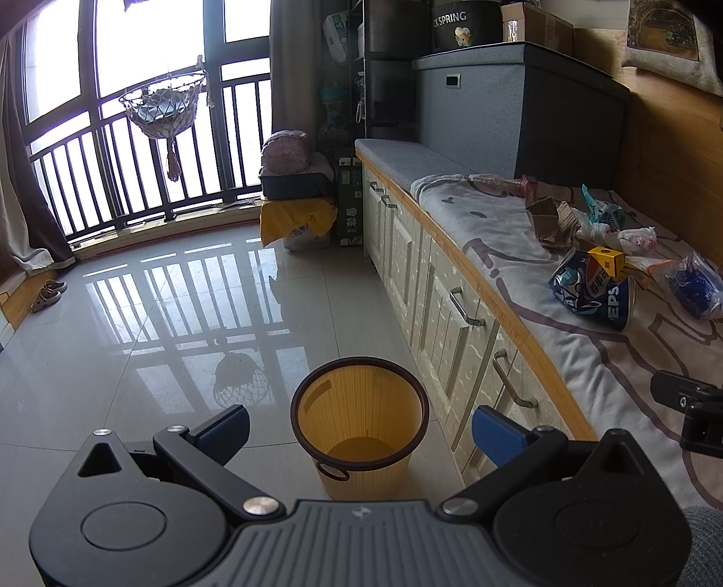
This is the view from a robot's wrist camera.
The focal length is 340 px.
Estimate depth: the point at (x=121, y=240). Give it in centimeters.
~178.7 centimeters
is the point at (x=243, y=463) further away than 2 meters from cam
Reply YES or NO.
NO
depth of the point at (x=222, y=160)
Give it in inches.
~68.4 inches
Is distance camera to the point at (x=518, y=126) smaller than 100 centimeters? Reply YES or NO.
YES
